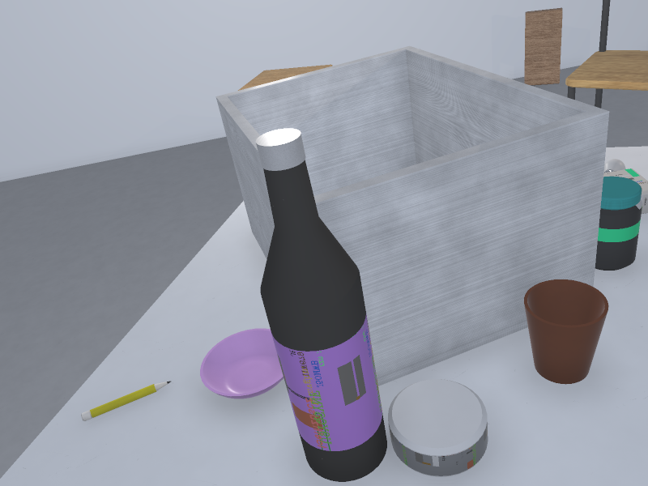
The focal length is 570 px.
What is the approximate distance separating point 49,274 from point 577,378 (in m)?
2.48

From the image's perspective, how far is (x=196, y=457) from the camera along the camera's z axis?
0.54 meters

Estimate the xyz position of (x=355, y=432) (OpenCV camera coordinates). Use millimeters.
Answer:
(25, 154, 464)

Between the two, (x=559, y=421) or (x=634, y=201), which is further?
(x=634, y=201)

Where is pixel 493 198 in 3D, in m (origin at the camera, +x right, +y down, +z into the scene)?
(0.155, -0.040, 0.522)

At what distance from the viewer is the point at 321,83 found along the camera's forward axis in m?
0.82

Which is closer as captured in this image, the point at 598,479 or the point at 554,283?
the point at 598,479

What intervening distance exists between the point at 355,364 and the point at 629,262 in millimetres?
412

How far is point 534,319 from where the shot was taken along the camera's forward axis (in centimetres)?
51.5

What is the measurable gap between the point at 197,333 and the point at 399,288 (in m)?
0.29

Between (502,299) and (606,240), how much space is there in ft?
0.54

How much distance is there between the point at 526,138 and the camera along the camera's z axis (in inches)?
19.86

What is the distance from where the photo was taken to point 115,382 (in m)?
0.65

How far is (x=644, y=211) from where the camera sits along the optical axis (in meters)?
0.76

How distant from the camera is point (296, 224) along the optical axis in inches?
15.24

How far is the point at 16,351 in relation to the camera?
2094 mm

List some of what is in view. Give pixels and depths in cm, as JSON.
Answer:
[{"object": "jar", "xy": [618, 223], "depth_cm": 63.6}, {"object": "pen", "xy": [122, 401], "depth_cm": 61.3}, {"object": "bottle", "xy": [318, 322], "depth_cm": 40.3}, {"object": "bowl", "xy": [242, 365], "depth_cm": 63.5}]

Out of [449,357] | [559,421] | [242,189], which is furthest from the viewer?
[242,189]
